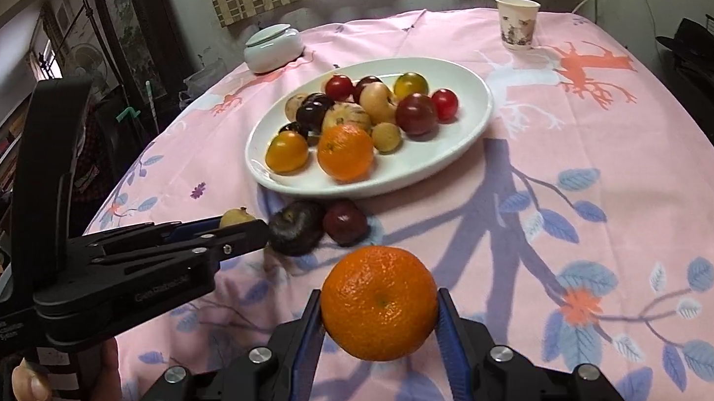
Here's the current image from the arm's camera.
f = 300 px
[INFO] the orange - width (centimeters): 4.2
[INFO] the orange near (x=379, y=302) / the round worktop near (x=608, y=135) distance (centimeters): 27.5
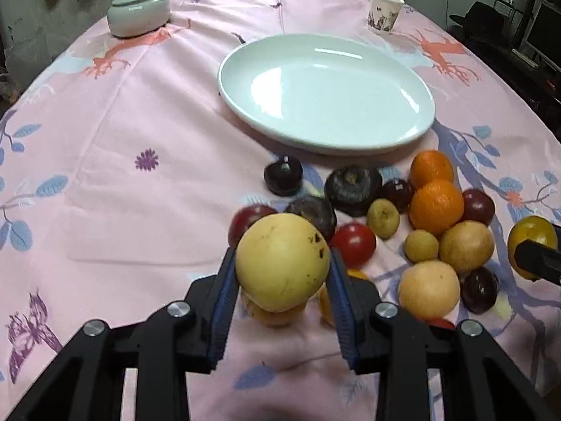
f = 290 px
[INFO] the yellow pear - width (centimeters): 3.5
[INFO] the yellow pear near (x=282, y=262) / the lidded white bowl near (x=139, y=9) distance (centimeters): 56.9
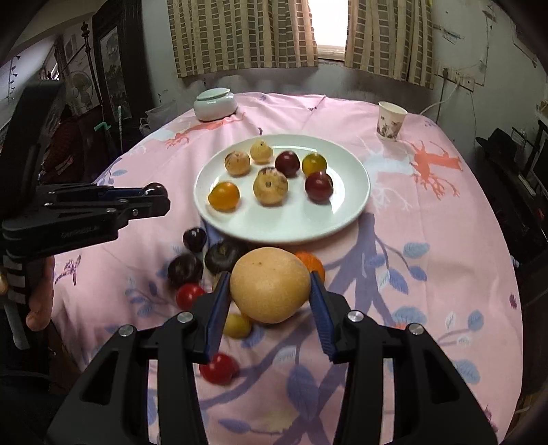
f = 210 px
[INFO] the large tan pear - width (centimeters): 4.3
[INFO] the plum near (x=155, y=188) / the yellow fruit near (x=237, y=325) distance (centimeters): 14.3
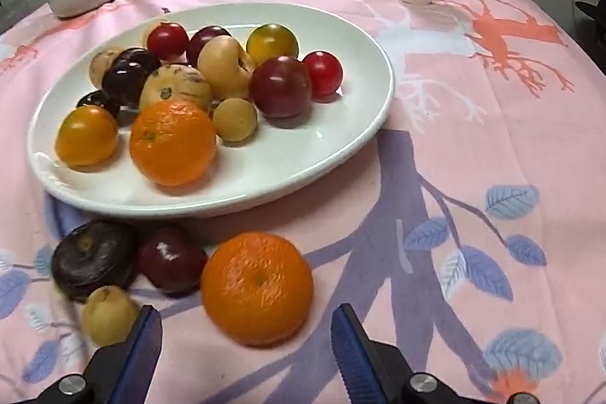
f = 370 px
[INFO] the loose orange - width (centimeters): 4.4
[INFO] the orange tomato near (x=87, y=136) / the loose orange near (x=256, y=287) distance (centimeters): 14.5
